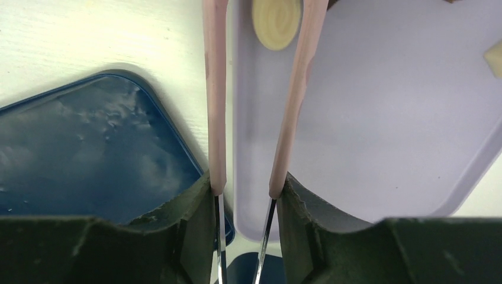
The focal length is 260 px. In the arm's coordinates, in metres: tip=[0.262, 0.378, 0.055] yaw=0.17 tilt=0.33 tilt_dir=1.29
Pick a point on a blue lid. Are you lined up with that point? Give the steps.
Blue lid: pixel (96, 159)
Spot straight below the gripper: (238, 133)
Gap right in the image ~ -0.103 m
Gap up in the image ~ -0.015 m
Image right, in the arm's axes = (cos(yaw), sin(yaw)) = (cos(0.17), sin(0.17)) = (0.986, 0.169)
Image up, in the arm's axes = (-sin(yaw), cos(yaw)) = (-0.169, 0.986)
Move = gap right * image right + gap up * image up = -0.103 * (0.986, 0.169) + (-0.015) * (-0.169, 0.986) = (-0.099, -0.032) m
New position = tip + move = (0.262, 0.378) + (-0.099, -0.032) = (0.163, 0.346) m
Length of the move = sqrt((-0.099)**2 + (-0.032)**2) = 0.104 m
Lined up (within 0.02 m)? 0.104 >= 0.02, so no
